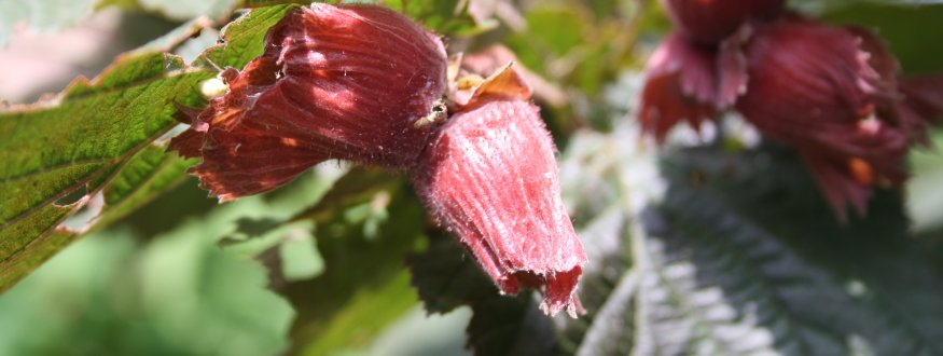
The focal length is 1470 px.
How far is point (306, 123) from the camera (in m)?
0.235
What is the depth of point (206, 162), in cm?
23.9
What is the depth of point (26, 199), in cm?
23.6
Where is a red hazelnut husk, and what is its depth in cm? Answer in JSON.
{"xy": [503, 193], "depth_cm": 24.2}
